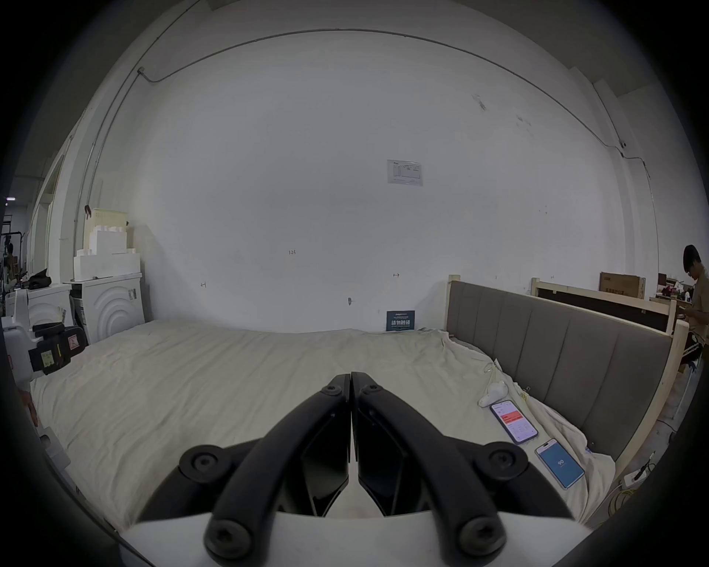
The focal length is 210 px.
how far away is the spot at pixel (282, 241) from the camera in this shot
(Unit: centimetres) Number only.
116.5

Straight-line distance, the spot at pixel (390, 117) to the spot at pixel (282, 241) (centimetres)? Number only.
108.4

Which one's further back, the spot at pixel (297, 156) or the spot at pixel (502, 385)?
spot at pixel (297, 156)

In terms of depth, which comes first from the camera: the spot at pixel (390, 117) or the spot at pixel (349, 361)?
spot at pixel (349, 361)

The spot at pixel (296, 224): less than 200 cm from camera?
Yes

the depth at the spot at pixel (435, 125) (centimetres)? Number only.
111.7

